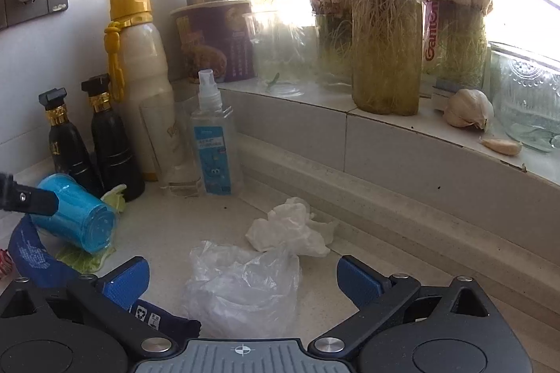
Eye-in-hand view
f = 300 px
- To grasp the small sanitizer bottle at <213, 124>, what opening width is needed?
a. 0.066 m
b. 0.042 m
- b
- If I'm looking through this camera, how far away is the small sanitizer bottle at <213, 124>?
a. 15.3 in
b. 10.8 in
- b
